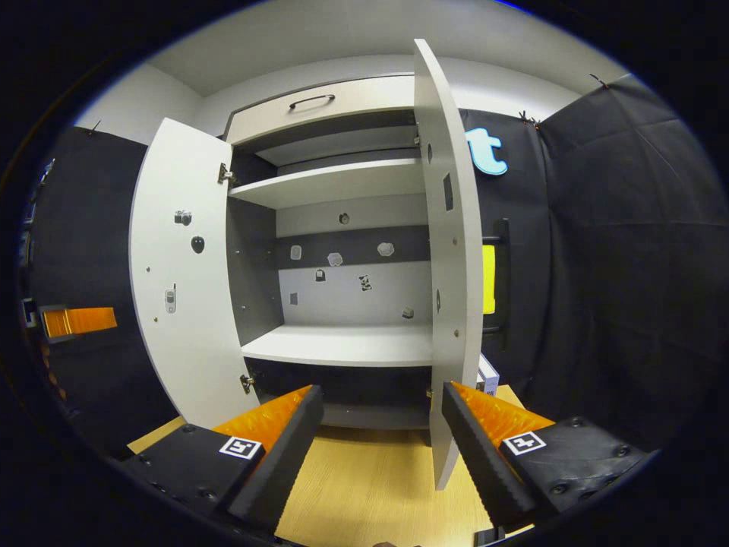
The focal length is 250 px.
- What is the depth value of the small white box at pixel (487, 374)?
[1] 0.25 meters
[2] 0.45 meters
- 2
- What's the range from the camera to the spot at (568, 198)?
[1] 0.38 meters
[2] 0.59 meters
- 2
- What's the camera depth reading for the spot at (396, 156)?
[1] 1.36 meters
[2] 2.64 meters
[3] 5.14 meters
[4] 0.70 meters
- 4
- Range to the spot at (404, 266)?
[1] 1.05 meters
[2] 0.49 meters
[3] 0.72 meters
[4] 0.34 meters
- 3
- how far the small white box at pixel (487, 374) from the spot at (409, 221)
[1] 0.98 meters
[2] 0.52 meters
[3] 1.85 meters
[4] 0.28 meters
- 2
